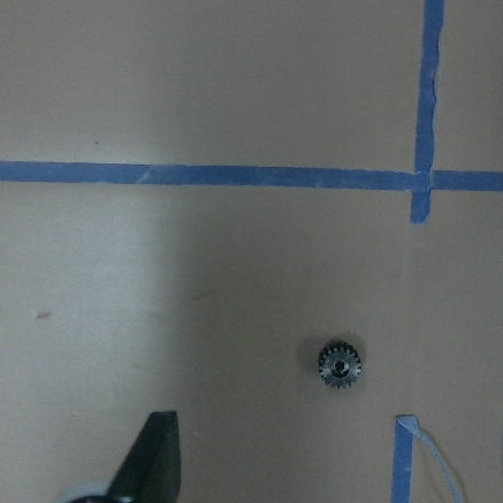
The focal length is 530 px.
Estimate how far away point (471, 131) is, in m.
0.267
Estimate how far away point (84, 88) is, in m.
0.264
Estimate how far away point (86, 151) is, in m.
0.267
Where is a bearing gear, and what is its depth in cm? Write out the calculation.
Location: (341, 365)
Endpoints: (336, 342), (343, 387)
Span in pixels = √((343 - 336)² + (387 - 342)²) = 46 px
True span ≈ 2.3 cm
Distance from the camera = focal length × true span / span in pixels = 530 × 2.3 / 46 = 26.5 cm
